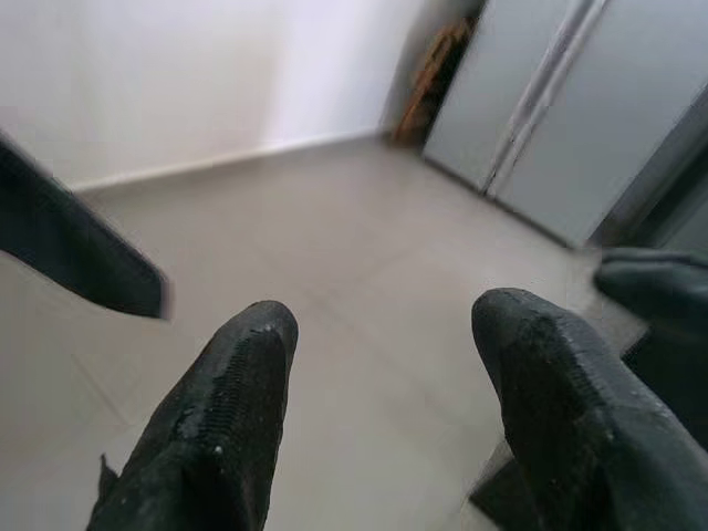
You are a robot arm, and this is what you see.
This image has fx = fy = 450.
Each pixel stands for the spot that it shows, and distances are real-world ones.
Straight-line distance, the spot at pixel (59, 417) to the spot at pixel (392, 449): 63.4 centimetres.
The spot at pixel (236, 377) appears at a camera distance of 6.8 centimetres.
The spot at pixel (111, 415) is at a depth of 84.4 centimetres.
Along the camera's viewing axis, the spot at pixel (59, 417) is 82.7 centimetres out.
